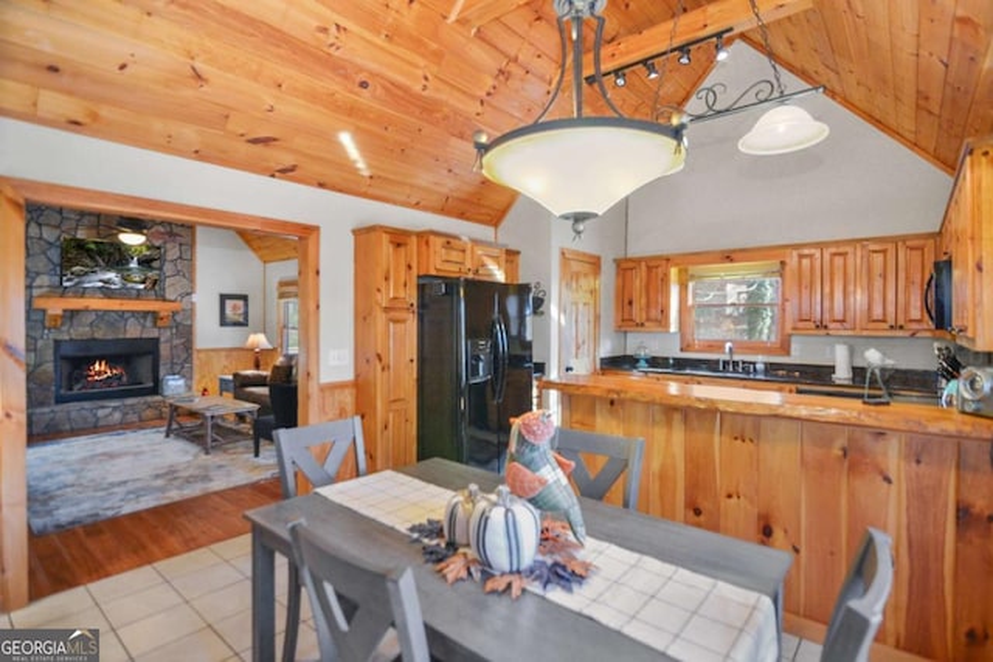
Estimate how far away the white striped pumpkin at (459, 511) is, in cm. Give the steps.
Opposite edges: (470, 483), (455, 548)
Actual span ≈ 18.7 cm
Apparent span = √((470 − 455)² + (548 − 483)²) = 67 px
Focal length ≈ 480 px
Distance from the camera = focal length × actual span ÷ apparent span = 480 × 18.7 ÷ 67 = 134.0 cm
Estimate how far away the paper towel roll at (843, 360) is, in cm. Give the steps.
Opposite edges: (843, 343), (842, 380)
Actual span ≈ 33.4 cm
Apparent span = √((843 − 842)² + (380 − 343)²) = 37 px
Distance from the camera = focal length × actual span ÷ apparent span = 480 × 33.4 ÷ 37 = 433.3 cm
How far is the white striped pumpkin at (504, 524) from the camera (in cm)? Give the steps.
Opposite edges: (503, 485), (503, 574)
Actual span ≈ 22.0 cm
Apparent span = 574 − 485 = 89 px
Distance from the camera = focal length × actual span ÷ apparent span = 480 × 22.0 ÷ 89 = 118.7 cm
